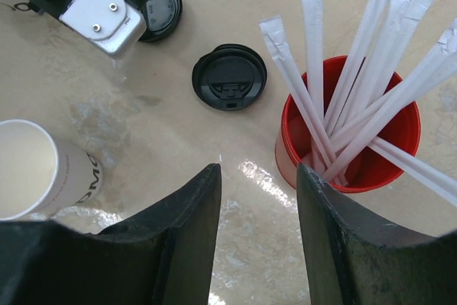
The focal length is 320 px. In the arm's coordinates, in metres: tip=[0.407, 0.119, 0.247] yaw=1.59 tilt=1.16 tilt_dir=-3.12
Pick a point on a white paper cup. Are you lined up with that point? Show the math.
White paper cup: pixel (45, 172)
Spot straight below the gripper: (258, 202)
Error right in the image ≈ -0.229 m
Error up in the image ≈ 0.026 m
Image right, in the arm's axes = (cos(yaw), sin(yaw)) = (cos(1.59), sin(1.59)) = (-0.019, 1.000)
Image up, in the arm's axes = (-sin(yaw), cos(yaw)) = (-1.000, -0.019)
Move = error right * image right + error up * image up = -0.229 * (-0.019, 1.000) + 0.026 * (-1.000, -0.019) = (-0.022, -0.229) m
Goal = tip + move = (0.407, 0.119) + (-0.022, -0.229) = (0.385, -0.110) m
Length of the move = sqrt((-0.022)^2 + (-0.229)^2) = 0.230 m
Lined up (within 0.02 m)? 0.230 >= 0.02, so no
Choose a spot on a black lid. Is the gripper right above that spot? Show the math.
Black lid: pixel (231, 75)
Spot straight below the gripper: (258, 202)
Error right in the image ≈ -0.036 m
Error up in the image ≈ 0.158 m
Image right, in the arm's axes = (cos(yaw), sin(yaw)) = (cos(1.59), sin(1.59)) = (-0.019, 1.000)
Image up, in the arm's axes = (-sin(yaw), cos(yaw)) = (-1.000, -0.019)
Move = error right * image right + error up * image up = -0.036 * (-0.019, 1.000) + 0.158 * (-1.000, -0.019) = (-0.157, -0.039) m
Goal = tip + move = (0.407, 0.119) + (-0.157, -0.039) = (0.250, 0.080) m
Length of the move = sqrt((-0.157)^2 + (-0.039)^2) = 0.162 m
Lined up (within 0.02 m)? 0.162 >= 0.02, so no
